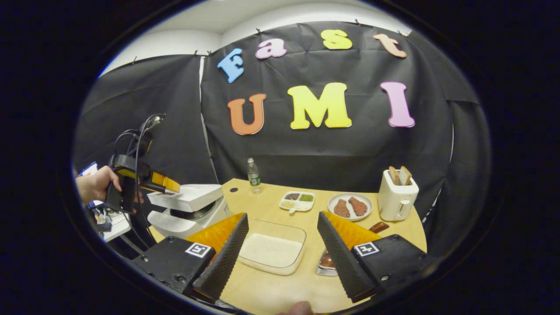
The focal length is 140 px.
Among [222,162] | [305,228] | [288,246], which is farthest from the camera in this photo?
[222,162]

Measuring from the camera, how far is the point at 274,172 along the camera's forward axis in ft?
3.03

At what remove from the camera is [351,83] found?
61.0cm

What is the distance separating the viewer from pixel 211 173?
1.02m

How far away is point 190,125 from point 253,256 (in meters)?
1.03

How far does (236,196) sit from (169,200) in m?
0.48

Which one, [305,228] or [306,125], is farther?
[306,125]

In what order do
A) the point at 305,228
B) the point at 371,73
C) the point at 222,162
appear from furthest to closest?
the point at 222,162
the point at 371,73
the point at 305,228

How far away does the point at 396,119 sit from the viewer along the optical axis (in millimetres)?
537

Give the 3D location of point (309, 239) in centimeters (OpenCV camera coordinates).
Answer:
(9.7, 30.3, 40.2)

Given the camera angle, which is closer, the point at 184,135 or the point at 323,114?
the point at 323,114

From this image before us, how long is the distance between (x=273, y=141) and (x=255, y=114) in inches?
9.65

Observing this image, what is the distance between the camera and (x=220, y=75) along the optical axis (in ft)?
2.81

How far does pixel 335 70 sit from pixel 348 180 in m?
0.76

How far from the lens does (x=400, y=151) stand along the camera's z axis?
0.57 metres

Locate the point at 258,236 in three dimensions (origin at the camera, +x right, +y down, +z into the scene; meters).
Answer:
(-0.080, 0.293, 0.413)

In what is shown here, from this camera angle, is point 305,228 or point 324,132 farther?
point 324,132

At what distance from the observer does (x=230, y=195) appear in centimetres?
77.0

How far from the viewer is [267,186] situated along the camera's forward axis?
869mm

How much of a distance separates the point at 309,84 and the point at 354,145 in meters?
0.48

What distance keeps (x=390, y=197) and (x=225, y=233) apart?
50.5cm

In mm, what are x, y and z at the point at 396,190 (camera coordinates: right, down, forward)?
(389, 112, 345)

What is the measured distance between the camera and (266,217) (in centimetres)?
55.5
